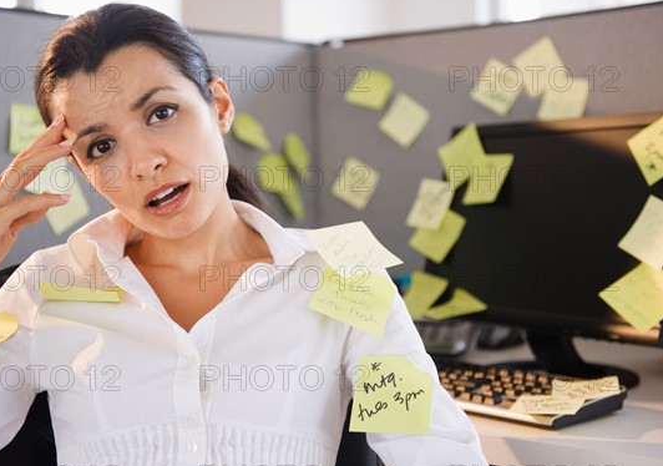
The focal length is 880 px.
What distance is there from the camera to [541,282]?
4.72 ft

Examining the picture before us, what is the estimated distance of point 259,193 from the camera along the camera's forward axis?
1.35 meters

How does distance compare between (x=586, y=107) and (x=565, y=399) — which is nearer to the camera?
(x=565, y=399)

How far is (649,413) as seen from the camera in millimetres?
1249

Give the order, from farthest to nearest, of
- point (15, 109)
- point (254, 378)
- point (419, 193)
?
1. point (419, 193)
2. point (15, 109)
3. point (254, 378)

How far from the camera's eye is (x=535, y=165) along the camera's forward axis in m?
1.47

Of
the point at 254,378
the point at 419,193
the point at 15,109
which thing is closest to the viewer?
the point at 254,378

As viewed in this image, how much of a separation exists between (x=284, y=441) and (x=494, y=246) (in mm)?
617

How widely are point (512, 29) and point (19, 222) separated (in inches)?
38.1

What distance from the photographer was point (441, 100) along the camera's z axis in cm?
172

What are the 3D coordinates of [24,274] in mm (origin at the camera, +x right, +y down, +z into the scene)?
(-394, 54, 1122)

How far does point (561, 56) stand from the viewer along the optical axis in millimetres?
1581

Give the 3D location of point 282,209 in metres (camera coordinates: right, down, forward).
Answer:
(-0.10, -0.05, 1.81)

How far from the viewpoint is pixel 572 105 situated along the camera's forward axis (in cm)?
158

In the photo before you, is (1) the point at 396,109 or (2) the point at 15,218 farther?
(1) the point at 396,109

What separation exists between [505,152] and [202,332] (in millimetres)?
699

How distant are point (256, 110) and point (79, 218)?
0.46m

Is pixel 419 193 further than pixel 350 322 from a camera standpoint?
Yes

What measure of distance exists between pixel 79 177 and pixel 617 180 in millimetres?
869

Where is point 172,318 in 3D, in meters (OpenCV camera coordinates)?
(-0.21, 0.11, 1.14)

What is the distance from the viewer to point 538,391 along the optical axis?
1256mm

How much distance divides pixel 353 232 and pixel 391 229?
67cm

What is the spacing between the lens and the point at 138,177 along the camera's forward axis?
1079 mm
